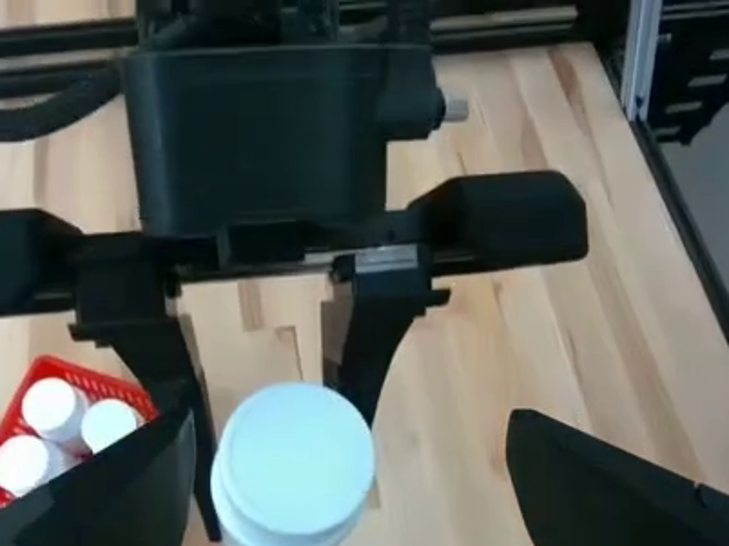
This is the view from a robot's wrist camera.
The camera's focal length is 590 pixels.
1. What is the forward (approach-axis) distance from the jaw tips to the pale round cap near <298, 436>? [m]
Around 0.022m.
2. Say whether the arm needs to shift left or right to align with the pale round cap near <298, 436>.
Left.
